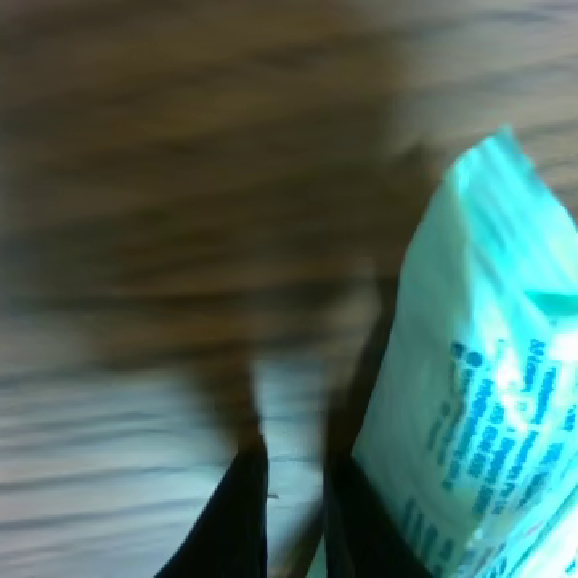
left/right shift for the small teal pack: 3 cm right
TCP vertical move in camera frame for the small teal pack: Up
